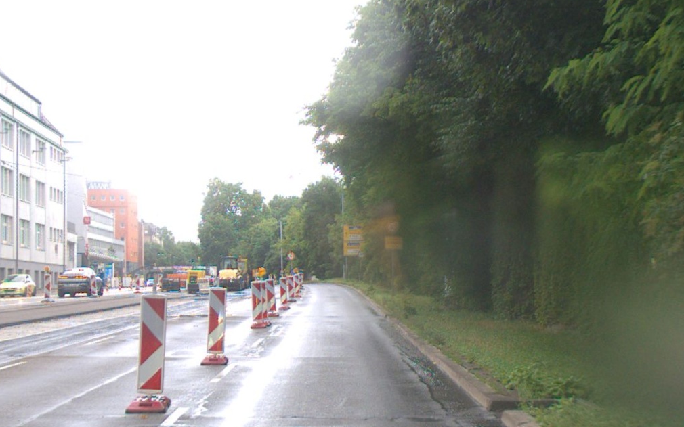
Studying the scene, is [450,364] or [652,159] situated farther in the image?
[450,364]

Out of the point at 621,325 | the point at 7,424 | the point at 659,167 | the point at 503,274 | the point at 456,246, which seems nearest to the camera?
the point at 7,424

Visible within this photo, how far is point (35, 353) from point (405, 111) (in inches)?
486

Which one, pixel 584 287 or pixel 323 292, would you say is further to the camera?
pixel 323 292

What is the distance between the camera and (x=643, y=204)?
40.4ft

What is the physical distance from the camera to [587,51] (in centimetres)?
1433

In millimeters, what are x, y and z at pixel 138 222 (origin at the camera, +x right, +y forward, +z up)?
(-2324, 12559, -100)

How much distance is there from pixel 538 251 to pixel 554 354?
8.61m

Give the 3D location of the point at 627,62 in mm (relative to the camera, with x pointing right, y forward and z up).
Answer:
(3442, 13224, 1732)

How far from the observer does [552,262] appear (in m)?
26.4

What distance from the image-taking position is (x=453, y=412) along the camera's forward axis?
12.2m

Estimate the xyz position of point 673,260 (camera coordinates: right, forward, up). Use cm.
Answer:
(313, 1026, -42)

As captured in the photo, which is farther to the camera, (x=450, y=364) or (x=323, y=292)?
(x=323, y=292)

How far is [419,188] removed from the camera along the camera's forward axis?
4026 centimetres

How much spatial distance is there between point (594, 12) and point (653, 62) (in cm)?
219

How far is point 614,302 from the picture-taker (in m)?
21.0

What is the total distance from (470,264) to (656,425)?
84.7ft

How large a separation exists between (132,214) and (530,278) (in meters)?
19.4

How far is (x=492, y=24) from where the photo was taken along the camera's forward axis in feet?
51.0

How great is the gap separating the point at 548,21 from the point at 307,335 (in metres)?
13.3

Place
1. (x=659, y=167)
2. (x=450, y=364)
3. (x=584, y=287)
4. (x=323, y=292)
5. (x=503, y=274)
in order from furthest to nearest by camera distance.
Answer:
(x=323, y=292) > (x=503, y=274) > (x=584, y=287) > (x=450, y=364) > (x=659, y=167)

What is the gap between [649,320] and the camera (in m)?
17.5

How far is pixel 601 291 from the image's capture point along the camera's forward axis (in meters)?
21.5
